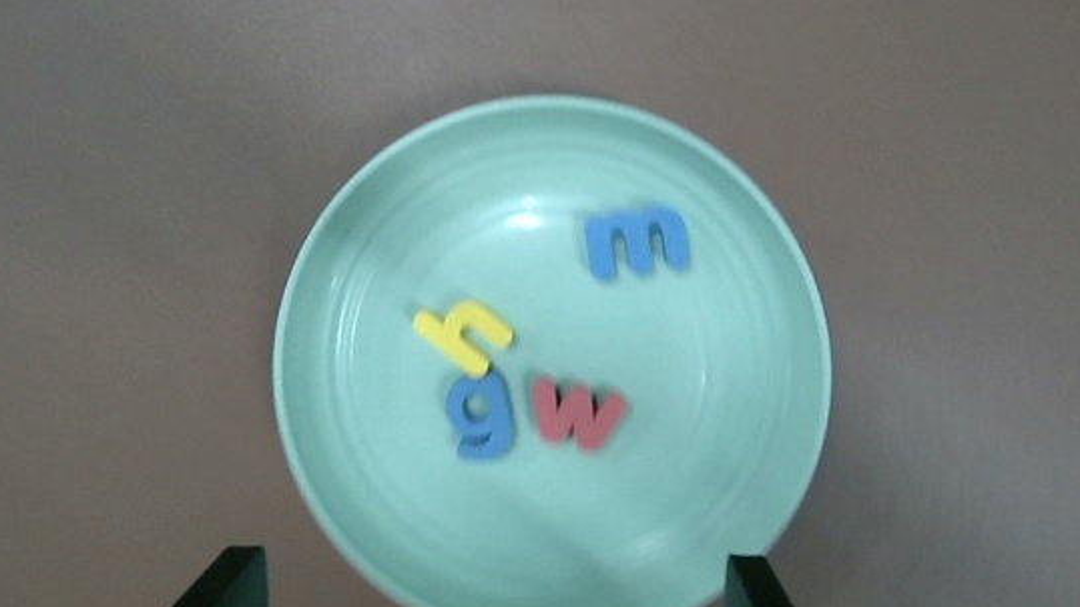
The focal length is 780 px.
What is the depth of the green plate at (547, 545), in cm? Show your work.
Real size ~ 19.8 cm
Edges: (349, 557), (752, 186)
Apparent size = sqrt((752 - 349)**2 + (557 - 186)**2) = 548 px
Depth = focal length * real size / apparent size = 780 * 19.8 / 548 = 28.2 cm
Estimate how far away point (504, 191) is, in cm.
29.3
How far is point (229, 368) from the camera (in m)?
0.310
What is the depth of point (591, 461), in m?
0.303
